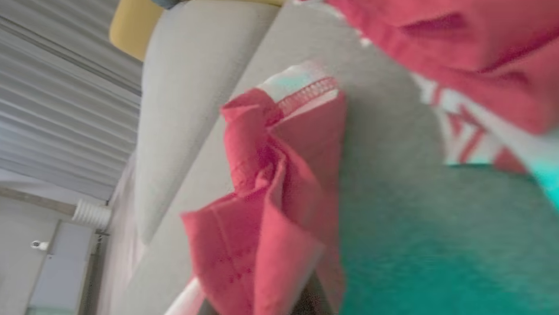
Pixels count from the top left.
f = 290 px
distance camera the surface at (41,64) 301.7 centimetres
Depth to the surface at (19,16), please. 279.9 centimetres
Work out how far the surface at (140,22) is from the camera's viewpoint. 245.4 centimetres
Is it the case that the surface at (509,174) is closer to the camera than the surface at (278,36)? Yes
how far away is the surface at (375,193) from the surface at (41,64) 400.5 centimetres
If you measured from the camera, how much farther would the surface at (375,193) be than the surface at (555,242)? 4.5 centimetres
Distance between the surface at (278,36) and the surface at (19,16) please 382.7 centimetres
